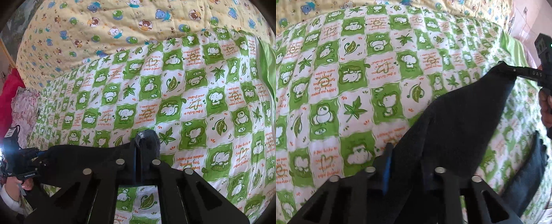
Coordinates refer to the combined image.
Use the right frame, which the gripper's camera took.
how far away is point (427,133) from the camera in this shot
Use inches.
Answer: 5.4 inches
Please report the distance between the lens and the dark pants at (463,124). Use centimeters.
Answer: 15.1 centimeters
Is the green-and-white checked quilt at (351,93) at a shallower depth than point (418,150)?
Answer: nope
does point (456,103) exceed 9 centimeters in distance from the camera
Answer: yep
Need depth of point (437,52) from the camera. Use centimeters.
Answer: 20.8 centimeters
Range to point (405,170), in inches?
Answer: 4.1 inches
